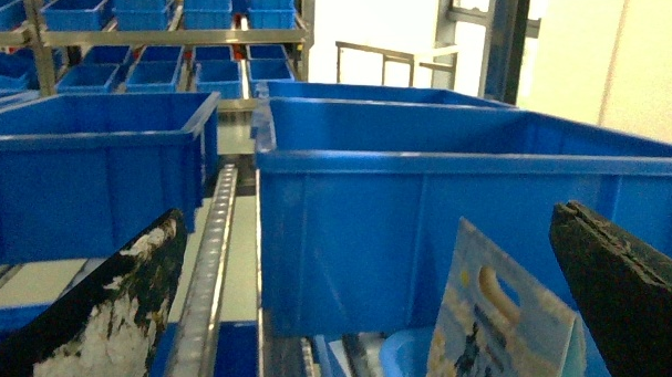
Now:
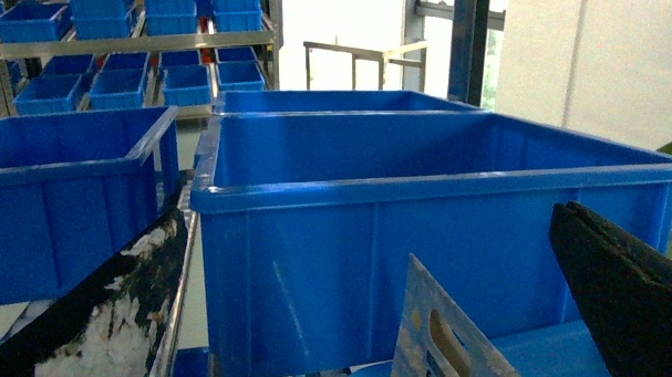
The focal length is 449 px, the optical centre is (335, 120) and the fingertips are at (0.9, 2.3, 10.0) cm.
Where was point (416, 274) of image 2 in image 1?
[467, 236]
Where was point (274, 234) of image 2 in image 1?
[328, 199]
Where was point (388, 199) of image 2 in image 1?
[435, 172]
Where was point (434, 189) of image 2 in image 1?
[479, 166]
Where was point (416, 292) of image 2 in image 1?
[466, 252]
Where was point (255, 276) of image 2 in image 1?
[309, 238]
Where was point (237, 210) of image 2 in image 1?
[298, 172]
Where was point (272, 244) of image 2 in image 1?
[326, 208]
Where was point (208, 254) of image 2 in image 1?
[267, 213]
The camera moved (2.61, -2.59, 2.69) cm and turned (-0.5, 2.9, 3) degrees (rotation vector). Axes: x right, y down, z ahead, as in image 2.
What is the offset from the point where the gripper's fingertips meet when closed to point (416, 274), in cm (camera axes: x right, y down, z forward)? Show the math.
In image 1: (467, 236)
Lens distortion: small
With the camera's turn undone = (467, 236) rotated by (0.5, -2.9, -3) degrees = (448, 224)
Disparity in y = 224 - 274 = -50 px
Pixels from centre = 224 - 120 = 104 px
Depth = (focal length * move down - pixels from centre * move ahead) / disparity = (449 * (-2.59) - 104 * 2.69) / (-50) = (-1162.91 - 279.76) / (-50) = -1442.67 / (-50) = 28.9 cm
Right of the camera = (x - centre x) * depth / focal length = (416 - 335) * 28.9 / 449 = 5.2 cm
Down from the camera = (y - centre y) * depth / focal length = (274 - 120) * 28.9 / 449 = 9.9 cm
Offset = (right, down, depth) - fingertips = (5.2, 9.9, 28.9) - (0.9, 2.3, 10.0) = (4.3, 7.6, 18.9) cm
Between the fingers? no
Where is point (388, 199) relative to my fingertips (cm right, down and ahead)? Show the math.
In image 1: (435, 172)
Lens distortion: small
With the camera's turn undone = (435, 172) rotated by (0.5, -2.9, -3) degrees = (414, 163)
Disparity in y = 163 - 199 = -36 px
Pixels from centre = 163 - 120 = 43 px
Depth = (focal length * move down - pixels from centre * move ahead) / disparity = (449 * (-2.59) - 43 * 2.69) / (-36) = (-1162.91 - 115.67) / (-36) = -1278.58 / (-36) = 35.5 cm
Right of the camera = (x - centre x) * depth / focal length = (388 - 335) * 35.5 / 449 = 4.2 cm
Down from the camera = (y - centre y) * depth / focal length = (199 - 120) * 35.5 / 449 = 6.2 cm
Offset = (right, down, depth) - fingertips = (4.2, 6.2, 35.5) - (0.9, 2.3, 10.0) = (3.3, 3.9, 25.5) cm
Between the fingers? no
